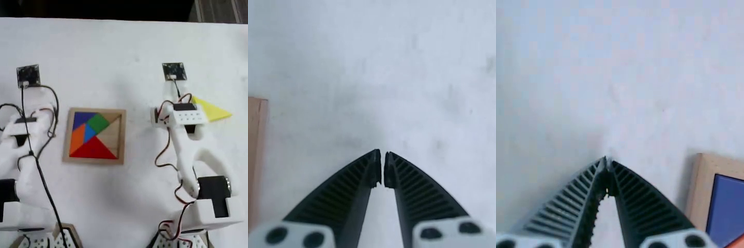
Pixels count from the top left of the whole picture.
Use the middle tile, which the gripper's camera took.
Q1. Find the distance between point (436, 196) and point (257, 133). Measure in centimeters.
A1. 11.4 cm.

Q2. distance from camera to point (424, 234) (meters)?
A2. 0.075 m.

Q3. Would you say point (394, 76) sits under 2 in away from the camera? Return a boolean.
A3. False

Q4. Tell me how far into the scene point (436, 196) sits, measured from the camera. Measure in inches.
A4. 3.7 in.

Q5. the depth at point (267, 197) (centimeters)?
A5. 15.6 cm.

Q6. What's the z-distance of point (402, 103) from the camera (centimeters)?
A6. 14.5 cm.

